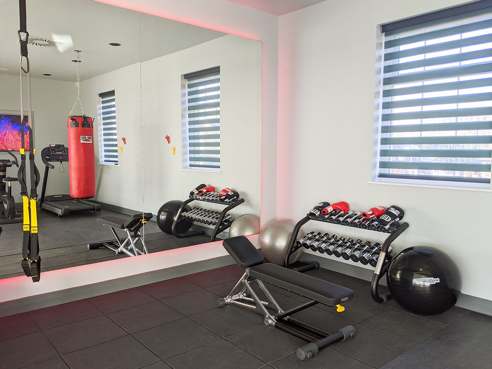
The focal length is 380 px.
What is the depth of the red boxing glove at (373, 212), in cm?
341.8
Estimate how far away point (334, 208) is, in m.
3.766
